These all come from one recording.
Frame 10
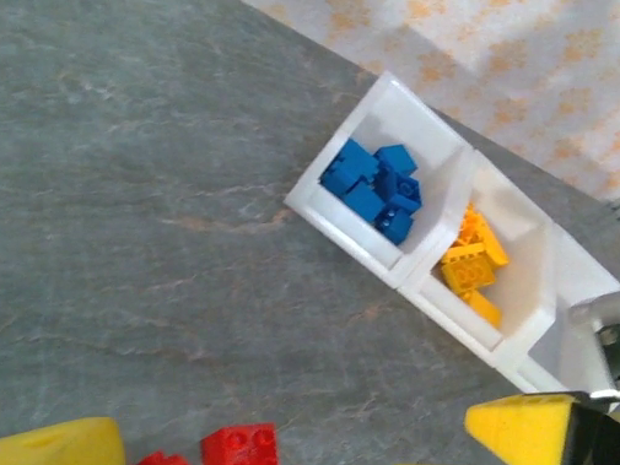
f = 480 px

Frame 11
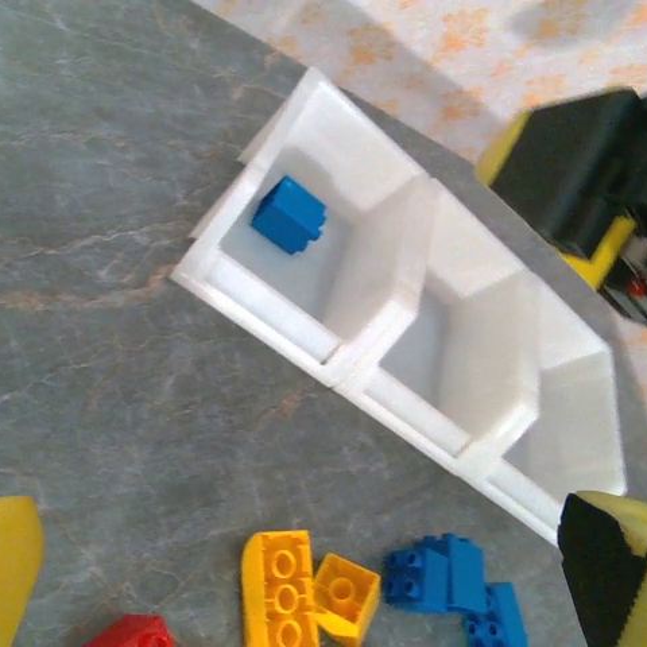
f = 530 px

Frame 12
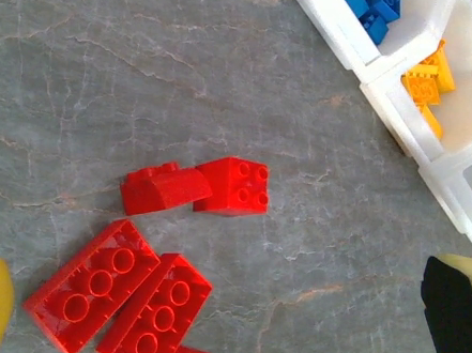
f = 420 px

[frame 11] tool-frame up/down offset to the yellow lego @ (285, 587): 6 in down.
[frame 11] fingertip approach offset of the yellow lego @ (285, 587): 4 in.
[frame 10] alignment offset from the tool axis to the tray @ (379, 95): 1 in right; 1 in up.
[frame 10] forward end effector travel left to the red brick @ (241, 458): 5 in.
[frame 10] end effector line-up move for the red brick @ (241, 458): 2 in left; 6 in down.
